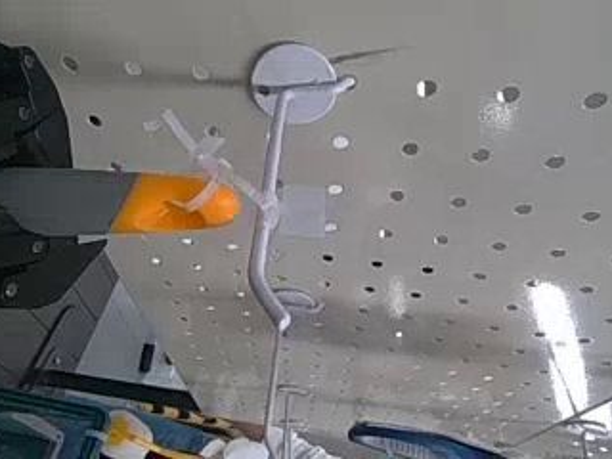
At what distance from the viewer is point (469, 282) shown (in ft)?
0.819

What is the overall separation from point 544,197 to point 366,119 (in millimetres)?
89

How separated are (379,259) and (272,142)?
126mm

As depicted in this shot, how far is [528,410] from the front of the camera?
0.399 m

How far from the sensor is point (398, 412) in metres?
0.460

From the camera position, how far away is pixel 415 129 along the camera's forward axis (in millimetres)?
172

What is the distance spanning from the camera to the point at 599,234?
8.10 inches

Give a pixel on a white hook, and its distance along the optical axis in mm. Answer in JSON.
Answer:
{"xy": [291, 81], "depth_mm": 158}

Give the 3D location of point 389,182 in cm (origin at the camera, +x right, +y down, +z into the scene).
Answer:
(3.8, -2.2, 19.6)

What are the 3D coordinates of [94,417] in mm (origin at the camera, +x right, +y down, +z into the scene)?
(-171, 153, 319)

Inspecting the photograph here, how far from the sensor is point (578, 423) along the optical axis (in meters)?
0.407

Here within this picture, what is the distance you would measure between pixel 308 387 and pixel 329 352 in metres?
0.098

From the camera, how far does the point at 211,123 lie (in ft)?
0.594

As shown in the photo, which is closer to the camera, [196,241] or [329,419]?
[196,241]

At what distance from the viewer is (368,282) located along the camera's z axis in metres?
0.263

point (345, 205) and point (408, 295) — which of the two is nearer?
point (345, 205)

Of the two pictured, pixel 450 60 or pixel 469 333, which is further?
pixel 469 333

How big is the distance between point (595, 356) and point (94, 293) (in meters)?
0.746
